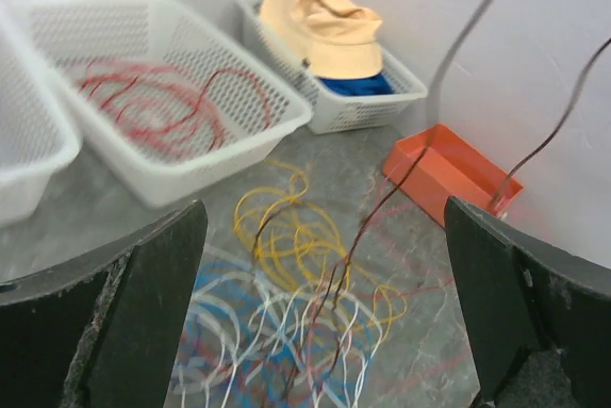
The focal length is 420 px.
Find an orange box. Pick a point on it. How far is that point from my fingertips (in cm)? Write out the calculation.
Where the fingertips would meet: pixel (325, 210), depth ~ 14.9 cm
Orange box: pixel (452, 169), depth ~ 80.3 cm
Forward = object depth - fingertip depth = 80.3 - 14.9 = 65.4 cm
Right of the fingertips ~ 23.9 cm
Down from the fingertips ~ 0.4 cm
Distance = sqrt(forward**2 + right**2 + down**2) = sqrt(65.4**2 + 23.9**2 + 0.4**2) = 69.6 cm
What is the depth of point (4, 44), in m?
0.445
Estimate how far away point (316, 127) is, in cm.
70.9
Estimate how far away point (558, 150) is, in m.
0.701
